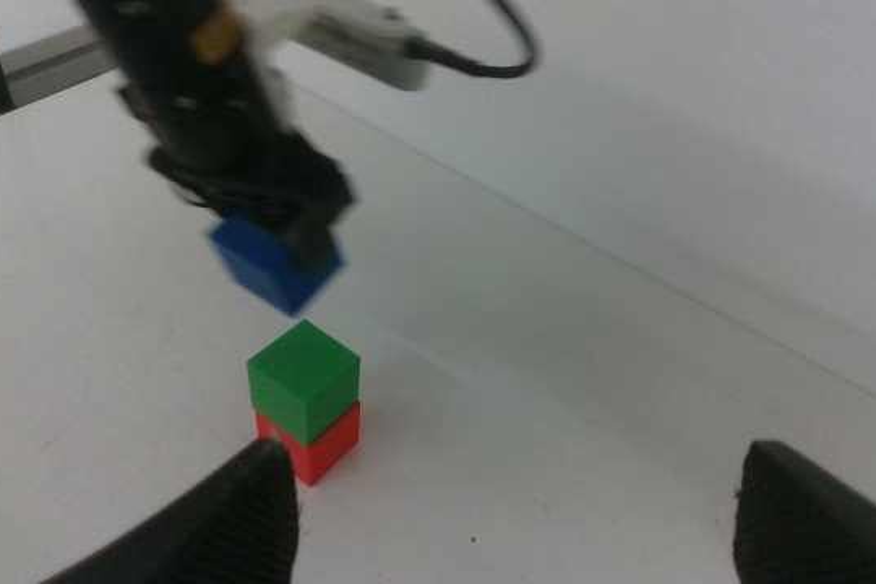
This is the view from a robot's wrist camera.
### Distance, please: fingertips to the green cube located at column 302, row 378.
14.2 in

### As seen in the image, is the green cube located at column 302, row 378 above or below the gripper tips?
above

